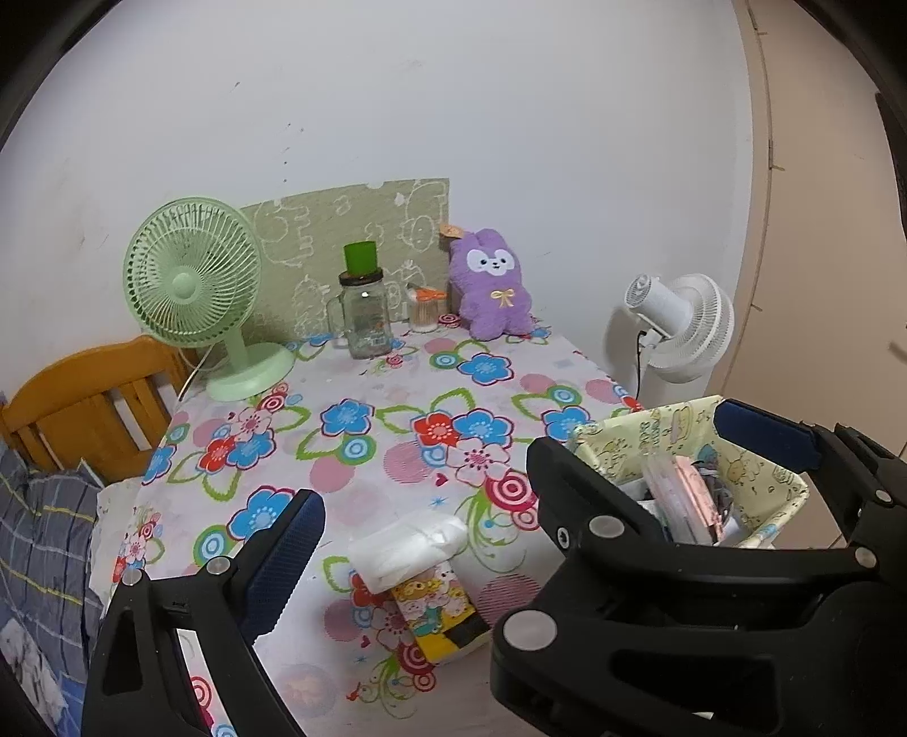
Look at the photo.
Scrolling through this picture from its upper end, which of the purple plush or the cartoon-printed tissue pack at (440, 618) do you come across first?
A) the cartoon-printed tissue pack B) the purple plush
-> B
In a top-to-bottom list of what's in the photo, would the purple plush be placed after the white plastic-wrapped pack at (409, 547)?
A) yes B) no
-> B
